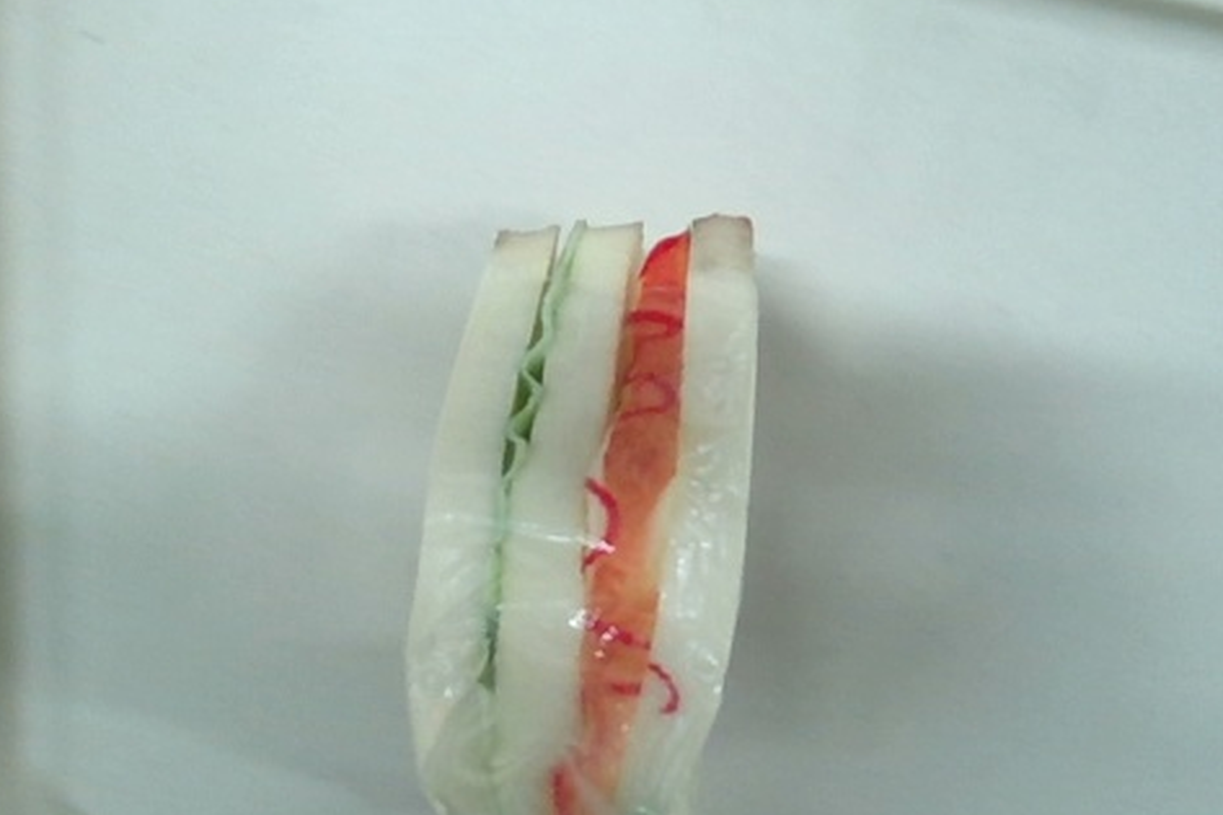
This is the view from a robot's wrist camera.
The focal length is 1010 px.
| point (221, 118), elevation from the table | 0.0 centimetres |
